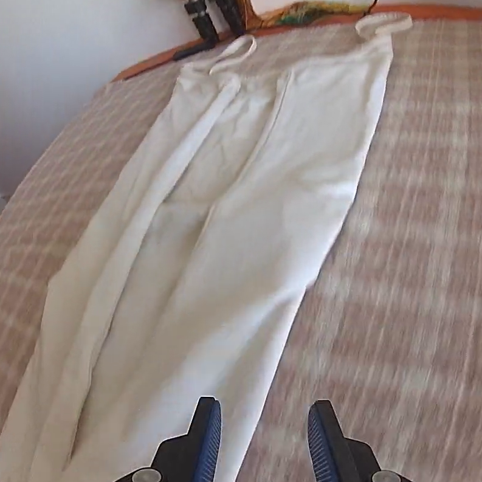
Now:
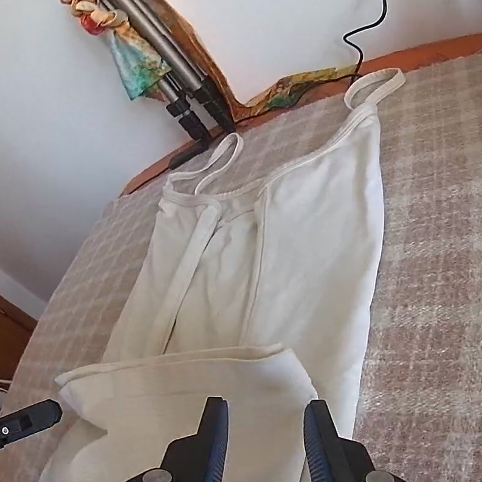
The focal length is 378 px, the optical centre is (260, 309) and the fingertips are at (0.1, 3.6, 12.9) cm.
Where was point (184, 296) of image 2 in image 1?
[199, 147]
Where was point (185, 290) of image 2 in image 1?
[200, 143]
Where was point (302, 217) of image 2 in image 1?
[315, 97]
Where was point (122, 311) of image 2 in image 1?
[126, 165]
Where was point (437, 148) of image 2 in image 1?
[432, 79]
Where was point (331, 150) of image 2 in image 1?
[349, 59]
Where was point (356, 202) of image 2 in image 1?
[361, 94]
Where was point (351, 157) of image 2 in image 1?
[364, 66]
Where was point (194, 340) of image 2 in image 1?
[212, 179]
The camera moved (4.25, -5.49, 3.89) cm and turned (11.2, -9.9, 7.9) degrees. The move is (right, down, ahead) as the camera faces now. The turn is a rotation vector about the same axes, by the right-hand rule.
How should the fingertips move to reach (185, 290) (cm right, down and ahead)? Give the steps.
In image 1: (200, 143)
Lens distortion: too large to triangulate
Depth by eye ≈ 27.0 cm
Right of the camera = (x - centre x) * depth / focal length = (185 - 260) * 27.0 / 378 = -5.4 cm
Down from the camera = (y - centre y) * depth / focal length = (290 - 309) * 27.0 / 378 = -1.4 cm
From the fingertips = (right, down, depth) - fingertips = (-5.4, -1.4, 27.0) - (0.1, 3.6, 12.9) = (-5.5, -5.0, 14.1) cm
Is that point where the fingertips would close? no
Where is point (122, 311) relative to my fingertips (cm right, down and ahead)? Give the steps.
In image 1: (126, 165)
Lens distortion: too large to triangulate
Depth by eye ≈ 31.2 cm
Right of the camera ≈ -11.9 cm
Down from the camera ≈ 0.1 cm
From the fingertips = (right, down, depth) - fingertips = (-11.9, 0.1, 31.2) - (0.1, 3.6, 12.9) = (-12.0, -3.5, 18.3) cm
Is that point where the fingertips would close? no
